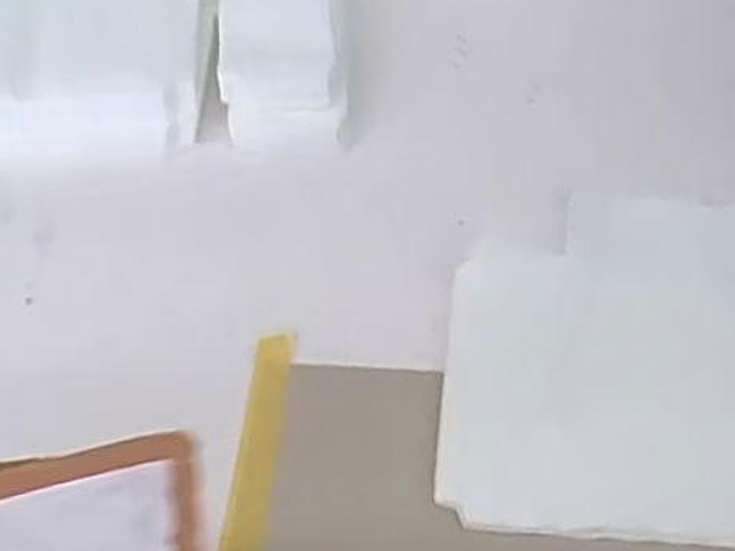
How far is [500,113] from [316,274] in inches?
5.77

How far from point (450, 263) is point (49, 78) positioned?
231 mm

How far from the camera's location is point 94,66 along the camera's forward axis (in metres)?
0.532

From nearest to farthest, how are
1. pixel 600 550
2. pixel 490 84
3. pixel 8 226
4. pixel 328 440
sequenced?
pixel 600 550 < pixel 328 440 < pixel 8 226 < pixel 490 84

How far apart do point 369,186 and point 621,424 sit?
0.578 feet

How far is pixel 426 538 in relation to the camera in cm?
37.6

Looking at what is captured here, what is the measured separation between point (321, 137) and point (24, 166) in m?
0.146

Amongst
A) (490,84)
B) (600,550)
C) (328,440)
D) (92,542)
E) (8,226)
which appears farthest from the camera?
(490,84)

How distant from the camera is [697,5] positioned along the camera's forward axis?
2.026ft

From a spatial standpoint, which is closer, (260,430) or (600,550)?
(600,550)

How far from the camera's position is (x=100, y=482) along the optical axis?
26.7cm

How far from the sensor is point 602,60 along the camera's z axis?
1.880 feet

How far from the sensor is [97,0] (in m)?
0.553

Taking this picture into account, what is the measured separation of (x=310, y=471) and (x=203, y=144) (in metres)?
0.200

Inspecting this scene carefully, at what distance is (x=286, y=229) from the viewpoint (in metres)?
0.486

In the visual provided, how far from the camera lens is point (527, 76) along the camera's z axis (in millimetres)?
559

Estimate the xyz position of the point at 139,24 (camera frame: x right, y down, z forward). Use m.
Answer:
(-0.120, -0.132, 0.546)

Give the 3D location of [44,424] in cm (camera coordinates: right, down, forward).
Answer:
(-13.5, 6.3, 41.8)

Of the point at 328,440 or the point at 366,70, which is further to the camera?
the point at 366,70

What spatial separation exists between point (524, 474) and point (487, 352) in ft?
0.204

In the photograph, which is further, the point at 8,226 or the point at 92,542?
the point at 8,226

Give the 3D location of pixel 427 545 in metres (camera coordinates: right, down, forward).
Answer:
(0.024, 0.106, 0.375)

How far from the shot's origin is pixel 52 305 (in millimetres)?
462
